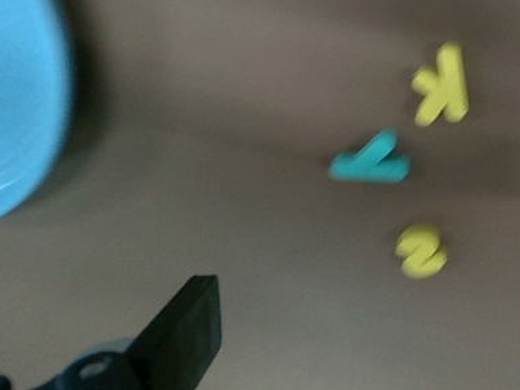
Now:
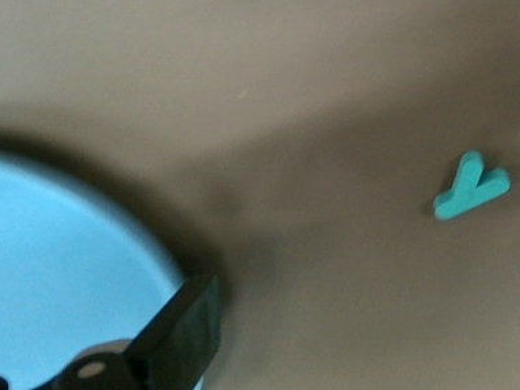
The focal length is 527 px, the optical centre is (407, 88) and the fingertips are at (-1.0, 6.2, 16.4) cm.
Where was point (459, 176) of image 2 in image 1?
[368, 147]
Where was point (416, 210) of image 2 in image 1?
[315, 158]
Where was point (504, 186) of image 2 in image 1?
[399, 175]
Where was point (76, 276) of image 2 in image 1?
out of view
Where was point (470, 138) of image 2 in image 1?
[396, 121]
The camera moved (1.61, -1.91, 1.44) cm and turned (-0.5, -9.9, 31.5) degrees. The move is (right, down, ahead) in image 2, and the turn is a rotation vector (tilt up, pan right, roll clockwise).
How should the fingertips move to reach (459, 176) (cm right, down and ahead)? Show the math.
Same point in image 1: (368, 147)
Lens distortion: small
Without the rotation = (368, 147) rotated by (0.5, 9.9, -31.5) degrees = (490, 130)
Disparity in y = 130 - 176 = -46 px
Pixels from centre = 130 - 88 = 42 px
Depth = (focal length * move down - pixels from centre * move ahead) / disparity = (527 * (-1.91) - 42 * 1.44) / (-46) = (-1006.57 - 60.48) / (-46) = -1067.05 / (-46) = 23.2 cm
Right of the camera = (x - centre x) * depth / focal length = (459 - 407) * 23.2 / 527 = 2.3 cm
Down from the camera = (y - centre y) * depth / focal length = (176 - 88) * 23.2 / 527 = 3.9 cm
From the fingertips = (right, down, depth) - fingertips = (2.3, 3.9, 23.2) - (-1.0, 6.2, 16.4) = (3.3, -2.3, 6.8) cm
Would the fingertips close on that exact spot? no
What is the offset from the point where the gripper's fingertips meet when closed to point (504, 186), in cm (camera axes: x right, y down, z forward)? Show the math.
Same point in image 1: (399, 175)
Lens distortion: small
Without the rotation = (399, 175) rotated by (0.5, 9.9, -31.5) degrees = (533, 139)
Disparity in y = 139 - 186 = -47 px
Pixels from centre = 139 - 88 = 51 px
Depth = (focal length * move down - pixels from centre * move ahead) / disparity = (527 * (-1.91) - 51 * 1.44) / (-47) = (-1006.57 - 73.44) / (-47) = -1080.01 / (-47) = 23.0 cm
Right of the camera = (x - centre x) * depth / focal length = (504 - 407) * 23.0 / 527 = 4.2 cm
Down from the camera = (y - centre y) * depth / focal length = (186 - 88) * 23.0 / 527 = 4.3 cm
From the fingertips = (right, down, depth) - fingertips = (4.2, 4.3, 23.0) - (-1.0, 6.2, 16.4) = (5.2, -1.9, 6.6) cm
Would the fingertips close on that exact spot? no
